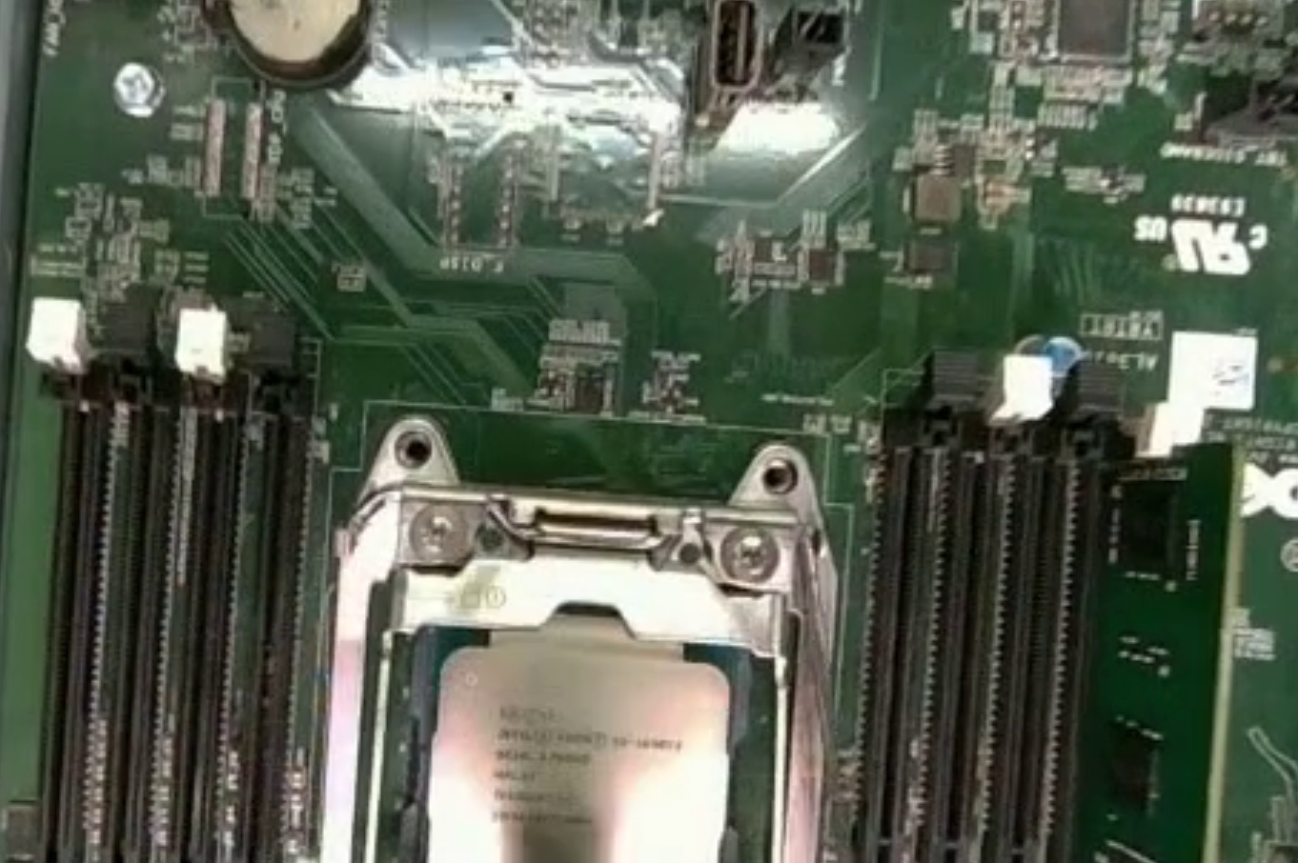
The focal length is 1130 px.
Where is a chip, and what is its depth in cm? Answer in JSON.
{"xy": [1093, 10], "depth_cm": 17.3}
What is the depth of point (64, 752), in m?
0.171
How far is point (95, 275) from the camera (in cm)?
17.3
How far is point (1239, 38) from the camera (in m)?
0.174
